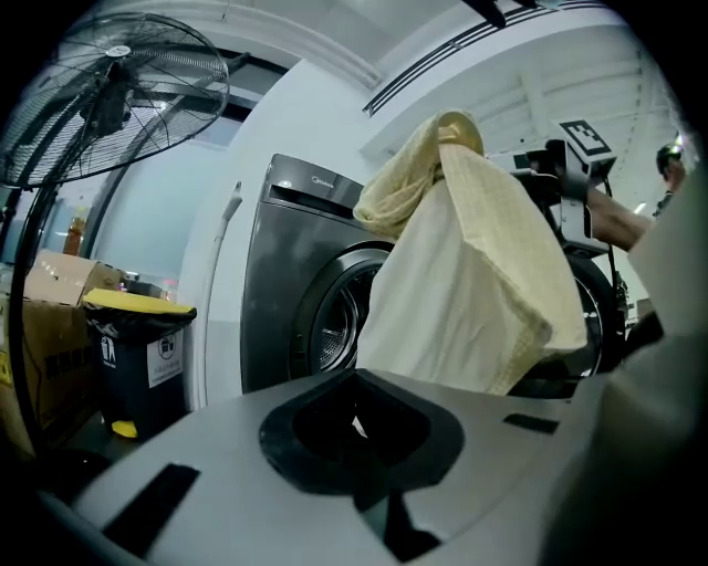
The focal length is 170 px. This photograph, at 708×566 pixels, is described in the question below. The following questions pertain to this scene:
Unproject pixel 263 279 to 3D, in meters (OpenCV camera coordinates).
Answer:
(-0.126, -0.008, 0.221)

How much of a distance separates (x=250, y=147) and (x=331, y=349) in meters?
1.485

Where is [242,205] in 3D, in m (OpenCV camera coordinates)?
(-0.669, -0.491, 0.858)

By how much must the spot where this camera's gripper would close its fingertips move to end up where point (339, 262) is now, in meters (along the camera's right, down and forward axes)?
(-0.032, -0.095, 0.195)

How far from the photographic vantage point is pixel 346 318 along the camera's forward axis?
0.879m

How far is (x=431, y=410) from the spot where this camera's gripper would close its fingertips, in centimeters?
5.9

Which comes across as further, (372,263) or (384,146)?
(384,146)

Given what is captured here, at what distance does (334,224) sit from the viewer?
300 mm

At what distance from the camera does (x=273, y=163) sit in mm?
258

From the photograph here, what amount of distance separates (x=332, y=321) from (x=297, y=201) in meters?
0.648

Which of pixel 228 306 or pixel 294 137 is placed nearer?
pixel 228 306

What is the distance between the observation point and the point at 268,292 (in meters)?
0.223

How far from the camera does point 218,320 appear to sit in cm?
59.1

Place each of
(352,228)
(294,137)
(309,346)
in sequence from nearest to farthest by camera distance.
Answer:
(309,346) < (352,228) < (294,137)

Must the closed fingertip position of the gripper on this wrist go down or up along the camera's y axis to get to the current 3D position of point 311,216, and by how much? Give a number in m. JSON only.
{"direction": "up", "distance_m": 0.175}

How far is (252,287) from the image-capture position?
212 mm

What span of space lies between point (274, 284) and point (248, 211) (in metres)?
0.947

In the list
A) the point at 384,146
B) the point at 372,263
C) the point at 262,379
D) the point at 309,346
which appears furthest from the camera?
the point at 384,146

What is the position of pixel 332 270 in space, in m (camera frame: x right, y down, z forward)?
(-0.035, -0.026, 0.294)

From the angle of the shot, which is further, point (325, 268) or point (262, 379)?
point (325, 268)

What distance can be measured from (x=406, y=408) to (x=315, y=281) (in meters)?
0.230

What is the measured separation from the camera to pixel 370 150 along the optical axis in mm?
1666

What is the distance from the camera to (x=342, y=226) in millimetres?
309

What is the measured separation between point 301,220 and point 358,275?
15.6 centimetres

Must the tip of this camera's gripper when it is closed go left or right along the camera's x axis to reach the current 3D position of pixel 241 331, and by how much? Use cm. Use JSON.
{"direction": "left", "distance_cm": 15.8}

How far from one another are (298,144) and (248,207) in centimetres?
81.0

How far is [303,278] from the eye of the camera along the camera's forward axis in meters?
0.254
